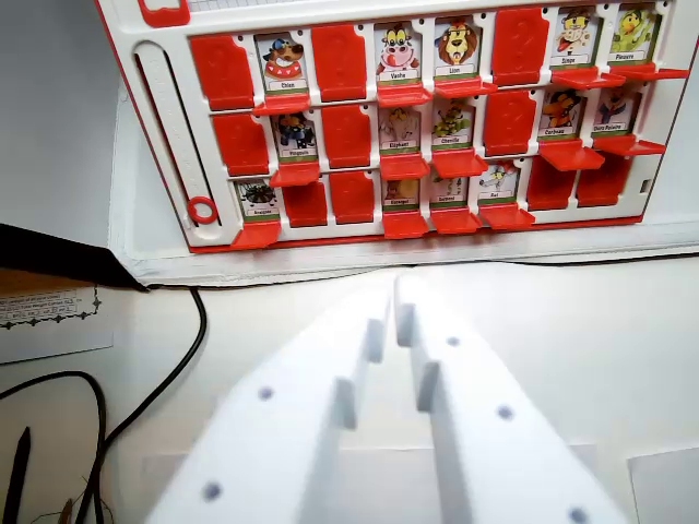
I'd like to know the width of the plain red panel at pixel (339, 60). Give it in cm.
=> roughly 2.8 cm
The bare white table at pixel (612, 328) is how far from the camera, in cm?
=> The depth is 26.1 cm.
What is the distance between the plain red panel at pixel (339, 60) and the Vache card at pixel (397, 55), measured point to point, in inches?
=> It comes to 1.3 in.
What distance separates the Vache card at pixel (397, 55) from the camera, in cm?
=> Estimated at 20.9 cm.
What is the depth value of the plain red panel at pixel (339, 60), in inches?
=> Roughly 8.1 in from the viewpoint.
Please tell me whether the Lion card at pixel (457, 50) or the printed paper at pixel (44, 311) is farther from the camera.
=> The printed paper, it's more distant.
